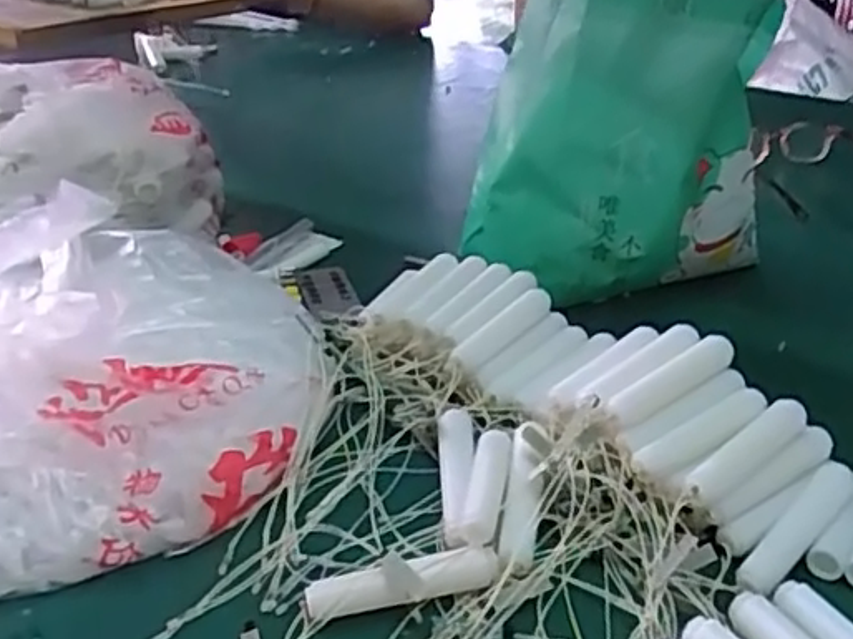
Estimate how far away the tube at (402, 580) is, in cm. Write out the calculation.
Edges: (304, 600), (498, 559)
Real span ≈ 9.4 cm
Apparent span = √((498 - 304)² + (600 - 559)²) = 198 px
Focal length ≈ 940 px
Distance = focal length · real span / apparent span = 940 · 9.4 / 198 = 44.6 cm
